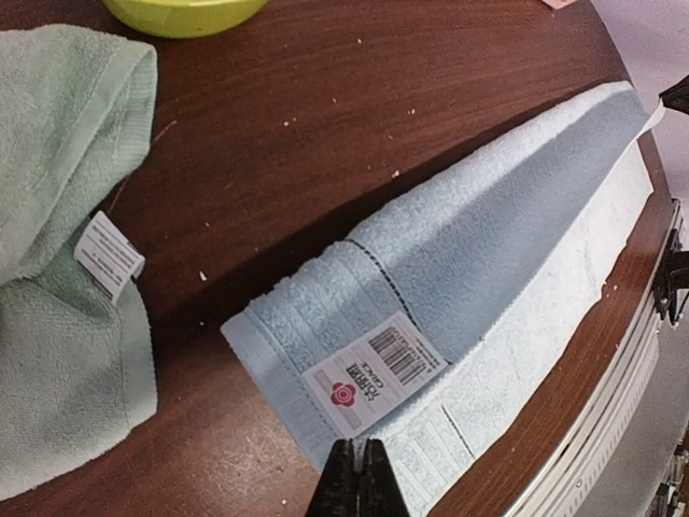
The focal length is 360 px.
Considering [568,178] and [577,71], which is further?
[577,71]

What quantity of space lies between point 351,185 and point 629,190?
411mm

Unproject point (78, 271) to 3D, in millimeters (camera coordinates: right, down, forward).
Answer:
(-118, 1, 125)

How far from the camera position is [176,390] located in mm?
148

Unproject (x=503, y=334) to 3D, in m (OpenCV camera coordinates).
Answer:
(0.104, 0.045, 0.235)

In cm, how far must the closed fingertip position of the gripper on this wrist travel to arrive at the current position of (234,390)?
8.9

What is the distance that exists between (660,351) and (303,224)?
0.588 meters

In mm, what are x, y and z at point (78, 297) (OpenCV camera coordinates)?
(-117, 12, 123)

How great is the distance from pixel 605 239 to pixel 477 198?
22.5 centimetres

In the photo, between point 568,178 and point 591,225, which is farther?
point 591,225

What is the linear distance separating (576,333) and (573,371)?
0.118ft

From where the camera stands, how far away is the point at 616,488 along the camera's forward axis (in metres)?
0.357

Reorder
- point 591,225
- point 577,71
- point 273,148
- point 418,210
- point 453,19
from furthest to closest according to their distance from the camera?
point 577,71
point 591,225
point 453,19
point 418,210
point 273,148

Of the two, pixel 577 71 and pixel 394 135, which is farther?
pixel 577 71

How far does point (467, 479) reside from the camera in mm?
225

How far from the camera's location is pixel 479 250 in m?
0.193

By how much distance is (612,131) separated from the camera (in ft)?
1.059

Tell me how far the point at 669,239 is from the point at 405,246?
23.65 inches

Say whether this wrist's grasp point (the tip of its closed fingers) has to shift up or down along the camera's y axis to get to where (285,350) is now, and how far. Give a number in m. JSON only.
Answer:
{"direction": "up", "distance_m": 0.021}

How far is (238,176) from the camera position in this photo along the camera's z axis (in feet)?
0.545

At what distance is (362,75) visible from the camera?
0.658 ft

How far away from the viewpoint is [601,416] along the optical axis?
1.058 feet

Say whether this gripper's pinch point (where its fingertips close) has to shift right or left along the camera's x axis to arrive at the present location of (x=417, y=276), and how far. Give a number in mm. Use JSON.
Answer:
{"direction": "right", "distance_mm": 30}

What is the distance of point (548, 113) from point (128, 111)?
336 millimetres

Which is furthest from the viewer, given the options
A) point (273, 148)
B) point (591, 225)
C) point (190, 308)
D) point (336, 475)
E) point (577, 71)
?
point (577, 71)

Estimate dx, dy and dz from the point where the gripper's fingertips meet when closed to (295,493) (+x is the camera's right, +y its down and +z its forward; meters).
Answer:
(-0.033, 0.069, 0.077)

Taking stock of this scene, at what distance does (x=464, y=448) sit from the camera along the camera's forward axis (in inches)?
8.67
